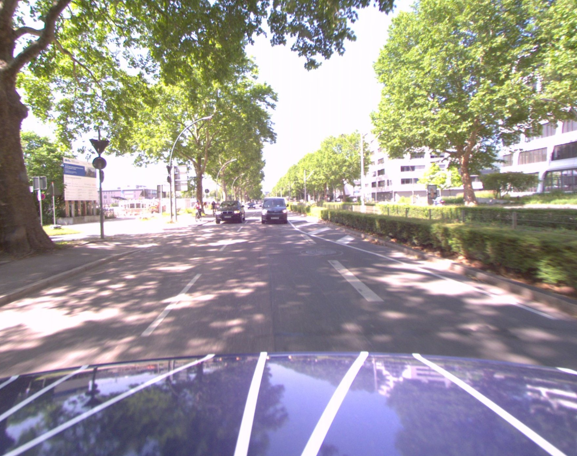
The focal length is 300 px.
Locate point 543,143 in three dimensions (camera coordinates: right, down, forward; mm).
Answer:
(37316, -12554, 46392)

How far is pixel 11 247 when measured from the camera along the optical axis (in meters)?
7.82

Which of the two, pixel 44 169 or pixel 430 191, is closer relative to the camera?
pixel 44 169

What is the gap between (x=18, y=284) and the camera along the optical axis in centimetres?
598

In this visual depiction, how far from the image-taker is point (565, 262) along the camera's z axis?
4.79 m

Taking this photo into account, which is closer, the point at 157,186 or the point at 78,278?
the point at 78,278

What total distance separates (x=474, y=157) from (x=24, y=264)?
4106cm

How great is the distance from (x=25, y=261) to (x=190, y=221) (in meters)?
17.1

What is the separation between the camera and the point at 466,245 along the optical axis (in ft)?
22.3

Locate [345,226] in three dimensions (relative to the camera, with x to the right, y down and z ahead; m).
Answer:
(3.04, -0.13, 16.88)

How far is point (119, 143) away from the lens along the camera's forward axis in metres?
17.7

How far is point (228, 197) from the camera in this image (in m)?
58.9

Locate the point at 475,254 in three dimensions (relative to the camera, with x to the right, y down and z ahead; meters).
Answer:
(3.83, 0.52, 6.59)

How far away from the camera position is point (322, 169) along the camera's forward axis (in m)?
79.1

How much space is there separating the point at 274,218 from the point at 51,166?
23.0m

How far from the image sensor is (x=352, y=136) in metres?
79.4

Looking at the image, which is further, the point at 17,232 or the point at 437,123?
the point at 437,123

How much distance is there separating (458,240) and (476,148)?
111 ft

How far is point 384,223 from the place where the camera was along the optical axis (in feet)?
36.1

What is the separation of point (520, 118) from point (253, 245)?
123ft

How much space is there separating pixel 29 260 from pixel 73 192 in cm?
2547

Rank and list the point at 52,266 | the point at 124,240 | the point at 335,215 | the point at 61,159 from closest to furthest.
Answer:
1. the point at 52,266
2. the point at 124,240
3. the point at 335,215
4. the point at 61,159

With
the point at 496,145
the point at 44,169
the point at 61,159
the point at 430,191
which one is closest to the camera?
the point at 44,169
